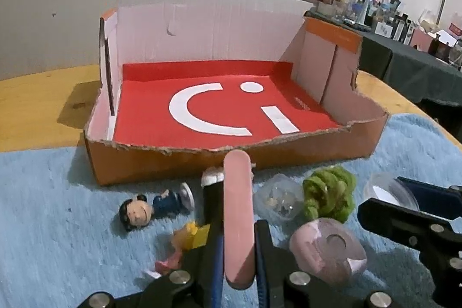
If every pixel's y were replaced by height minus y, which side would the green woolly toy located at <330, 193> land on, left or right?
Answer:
right
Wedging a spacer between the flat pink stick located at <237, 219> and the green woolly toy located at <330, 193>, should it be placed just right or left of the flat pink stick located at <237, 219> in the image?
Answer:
right
